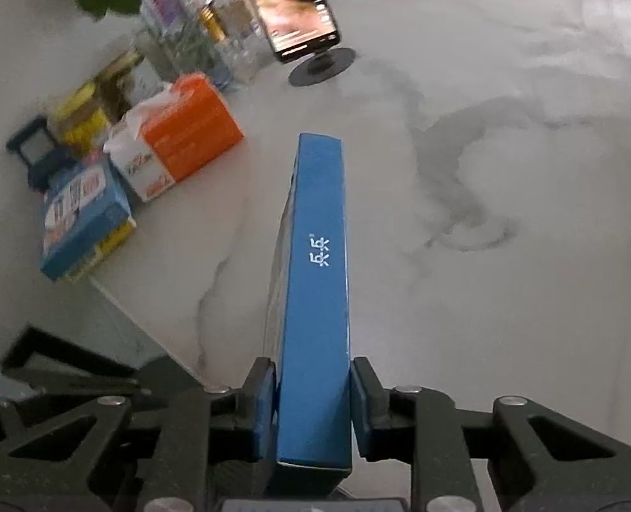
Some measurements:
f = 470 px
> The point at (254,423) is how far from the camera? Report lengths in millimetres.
Its depth is about 98 mm.
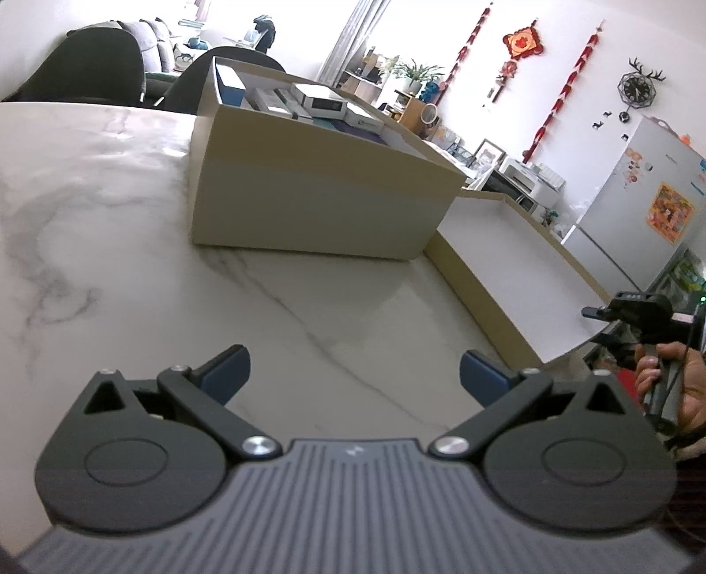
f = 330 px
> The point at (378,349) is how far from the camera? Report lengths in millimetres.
Its depth is about 255 mm.
